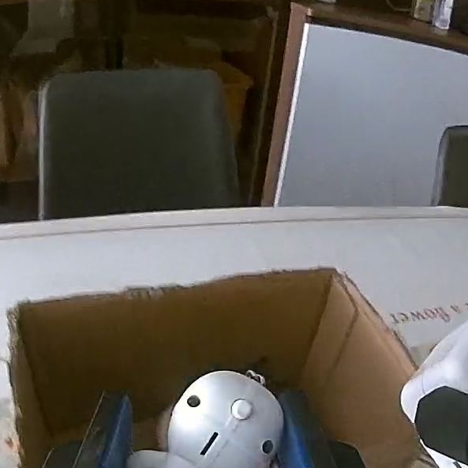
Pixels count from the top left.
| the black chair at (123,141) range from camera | 88.1 centimeters |
